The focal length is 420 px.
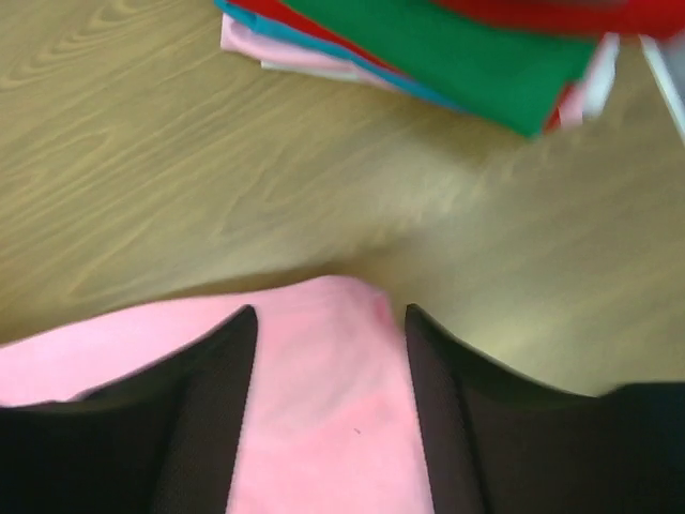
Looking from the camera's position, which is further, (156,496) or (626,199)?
(626,199)

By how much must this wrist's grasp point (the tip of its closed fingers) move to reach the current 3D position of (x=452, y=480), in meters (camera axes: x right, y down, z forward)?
(0.028, 0.025, -0.064)

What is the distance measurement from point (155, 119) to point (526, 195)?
0.27 m

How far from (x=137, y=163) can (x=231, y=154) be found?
2.91 inches

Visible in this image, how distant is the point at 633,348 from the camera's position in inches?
11.04

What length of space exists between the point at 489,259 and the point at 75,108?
32.6 centimetres

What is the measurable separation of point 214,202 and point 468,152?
18.4cm

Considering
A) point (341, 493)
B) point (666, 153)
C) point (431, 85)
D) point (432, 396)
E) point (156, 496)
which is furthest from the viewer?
point (341, 493)

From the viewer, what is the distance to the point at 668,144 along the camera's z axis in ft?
0.89

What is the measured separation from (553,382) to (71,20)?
438mm

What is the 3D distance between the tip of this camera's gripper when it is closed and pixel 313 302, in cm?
15.6

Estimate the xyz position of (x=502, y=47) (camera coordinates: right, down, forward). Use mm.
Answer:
(69, -92, 182)

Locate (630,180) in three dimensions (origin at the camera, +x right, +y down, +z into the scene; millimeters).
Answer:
(189, -52, 274)

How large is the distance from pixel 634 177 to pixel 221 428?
0.968ft

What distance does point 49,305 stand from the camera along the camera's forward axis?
32.8 cm

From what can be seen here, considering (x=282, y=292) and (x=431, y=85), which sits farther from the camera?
(x=282, y=292)

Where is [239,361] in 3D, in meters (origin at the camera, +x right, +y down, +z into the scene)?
(-0.031, 0.030, 0.123)

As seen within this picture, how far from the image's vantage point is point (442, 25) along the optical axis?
184 mm

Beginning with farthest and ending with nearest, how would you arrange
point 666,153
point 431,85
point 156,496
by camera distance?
point 666,153 → point 431,85 → point 156,496

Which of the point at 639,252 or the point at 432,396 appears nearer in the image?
the point at 432,396

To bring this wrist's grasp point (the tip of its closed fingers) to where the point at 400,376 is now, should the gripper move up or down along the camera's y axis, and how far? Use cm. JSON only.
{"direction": "down", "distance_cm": 6.4}

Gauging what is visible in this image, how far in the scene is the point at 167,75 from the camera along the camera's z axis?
306 millimetres

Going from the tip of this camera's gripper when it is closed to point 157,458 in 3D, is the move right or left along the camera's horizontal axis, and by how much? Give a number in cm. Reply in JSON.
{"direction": "left", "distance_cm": 2.6}

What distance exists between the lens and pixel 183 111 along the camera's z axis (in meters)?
0.31

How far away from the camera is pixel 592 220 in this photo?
0.28 metres

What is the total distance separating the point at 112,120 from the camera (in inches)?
12.30

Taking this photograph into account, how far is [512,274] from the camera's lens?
0.29m
